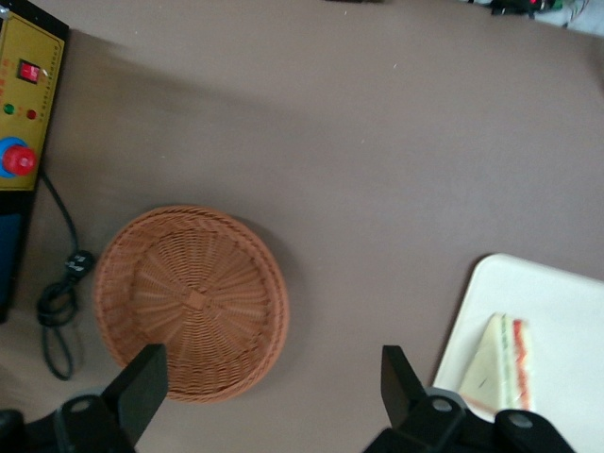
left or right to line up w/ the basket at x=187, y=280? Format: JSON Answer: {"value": "left"}
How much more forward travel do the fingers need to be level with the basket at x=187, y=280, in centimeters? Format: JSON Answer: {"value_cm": 38.8}
